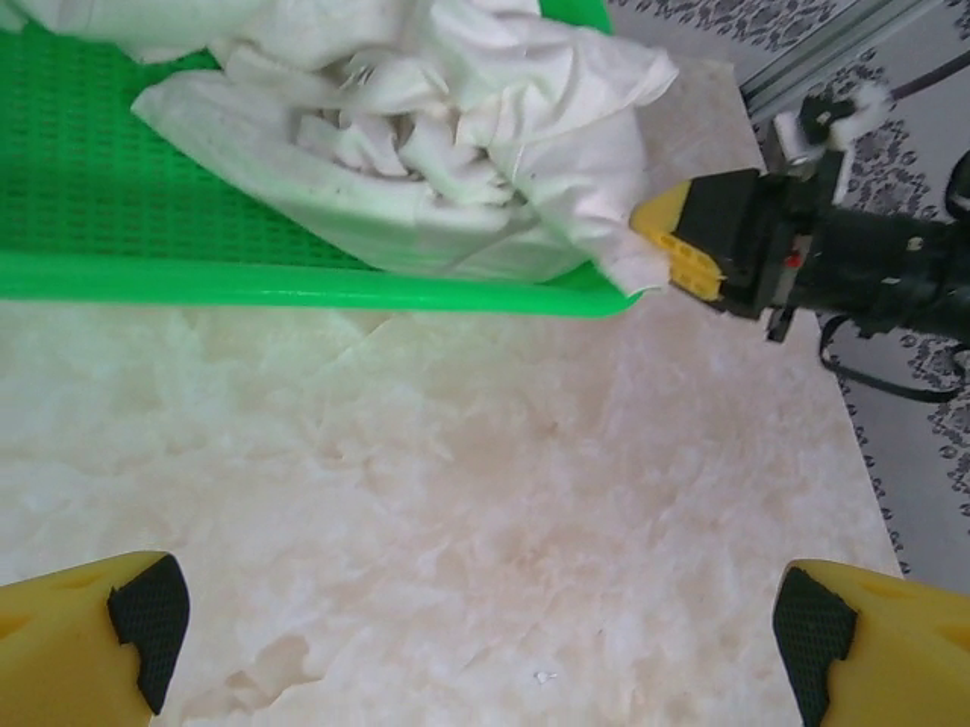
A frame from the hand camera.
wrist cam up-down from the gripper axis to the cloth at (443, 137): 4cm up.
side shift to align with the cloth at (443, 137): 2cm to the left.
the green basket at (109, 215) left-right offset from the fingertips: 19cm to the left.
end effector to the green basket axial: 23cm.
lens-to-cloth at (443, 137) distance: 35cm.
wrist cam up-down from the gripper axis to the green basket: 1cm up.
